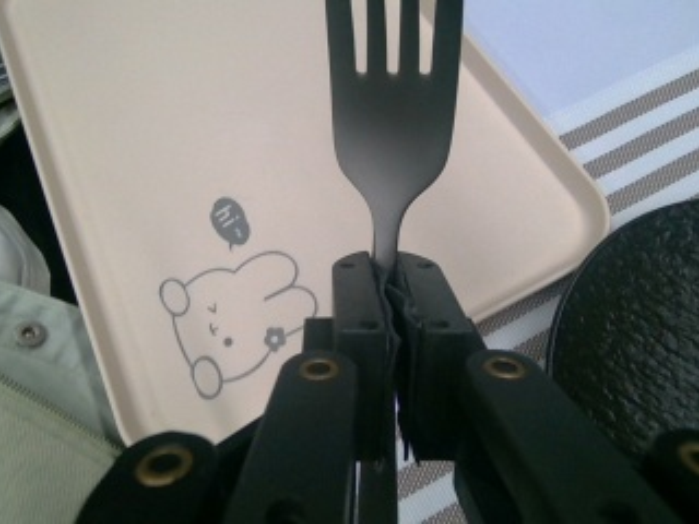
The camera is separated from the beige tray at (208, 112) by 29.3 cm.
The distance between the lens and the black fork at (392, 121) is 9.9 cm.
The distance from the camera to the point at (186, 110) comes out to 29.4 cm.
